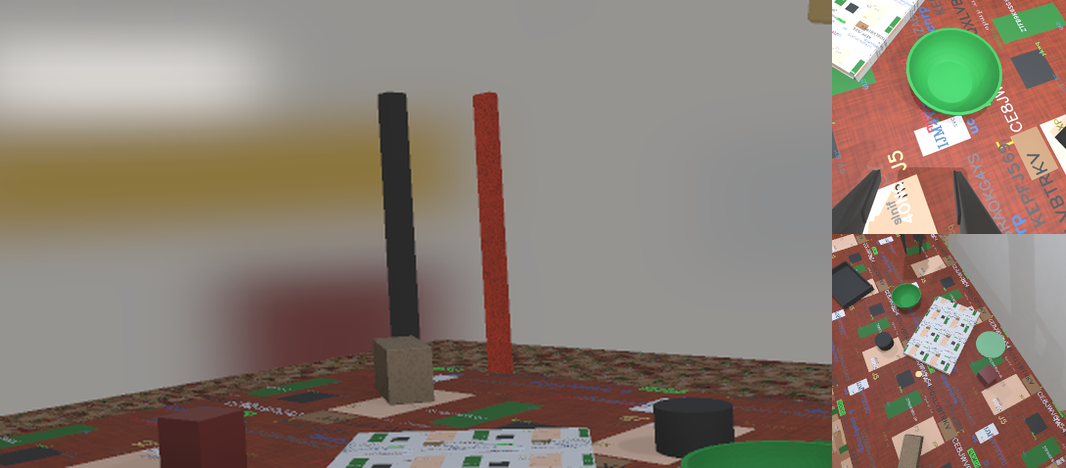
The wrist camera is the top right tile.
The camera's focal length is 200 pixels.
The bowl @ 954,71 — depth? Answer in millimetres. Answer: 244 millimetres
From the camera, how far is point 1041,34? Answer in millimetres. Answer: 285 millimetres
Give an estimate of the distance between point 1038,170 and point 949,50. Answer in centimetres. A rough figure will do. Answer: 17 centimetres
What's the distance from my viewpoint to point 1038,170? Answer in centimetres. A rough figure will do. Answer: 23 centimetres
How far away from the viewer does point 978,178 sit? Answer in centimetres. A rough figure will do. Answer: 22 centimetres
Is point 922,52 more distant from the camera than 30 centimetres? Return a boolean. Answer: false
